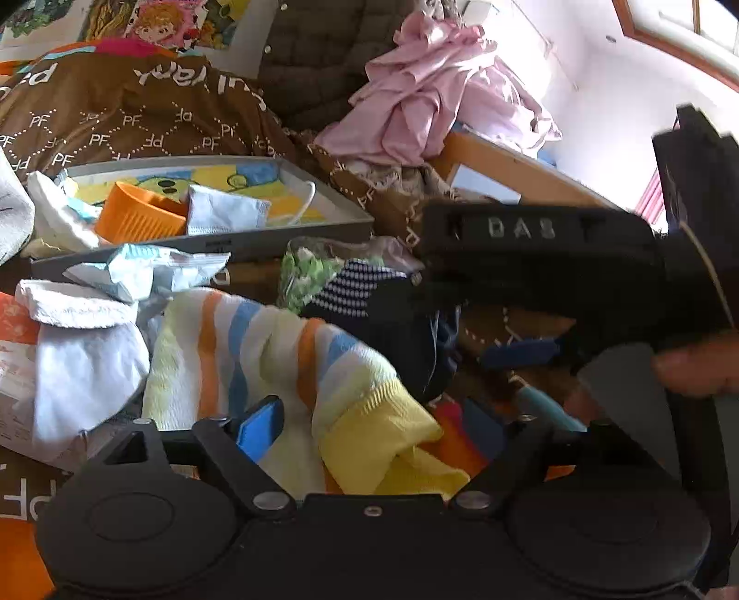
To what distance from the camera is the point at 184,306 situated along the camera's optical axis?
17.2 centimetres

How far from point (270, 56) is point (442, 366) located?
0.908m

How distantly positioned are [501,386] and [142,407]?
0.235m

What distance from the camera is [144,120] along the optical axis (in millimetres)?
403

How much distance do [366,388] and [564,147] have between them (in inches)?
120.08

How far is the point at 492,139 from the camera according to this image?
548 millimetres

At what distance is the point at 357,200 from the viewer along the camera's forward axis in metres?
0.456

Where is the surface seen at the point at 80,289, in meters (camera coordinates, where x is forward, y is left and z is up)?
(0.132, 0.154, 0.015)

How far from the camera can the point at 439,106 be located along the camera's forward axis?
50.3cm

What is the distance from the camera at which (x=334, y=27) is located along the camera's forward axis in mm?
606

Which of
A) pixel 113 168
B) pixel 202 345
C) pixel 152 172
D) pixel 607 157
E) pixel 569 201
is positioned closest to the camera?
pixel 202 345

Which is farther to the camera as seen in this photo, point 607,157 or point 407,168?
point 607,157

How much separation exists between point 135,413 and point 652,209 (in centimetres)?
285.6

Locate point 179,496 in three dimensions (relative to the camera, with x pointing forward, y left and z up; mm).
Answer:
(54, 39, -36)

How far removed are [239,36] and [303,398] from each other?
119.3 centimetres

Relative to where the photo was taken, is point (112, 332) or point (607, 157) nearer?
point (112, 332)

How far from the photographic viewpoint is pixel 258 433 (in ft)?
0.368

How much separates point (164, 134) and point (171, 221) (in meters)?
0.348

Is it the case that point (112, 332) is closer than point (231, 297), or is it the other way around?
point (112, 332)

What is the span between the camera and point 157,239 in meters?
0.221

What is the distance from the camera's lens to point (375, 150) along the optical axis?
1.754ft

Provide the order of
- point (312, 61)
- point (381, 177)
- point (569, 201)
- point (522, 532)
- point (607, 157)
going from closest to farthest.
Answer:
point (522, 532), point (569, 201), point (381, 177), point (312, 61), point (607, 157)

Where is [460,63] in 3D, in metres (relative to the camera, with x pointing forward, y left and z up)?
(0.522, -0.168, 0.495)
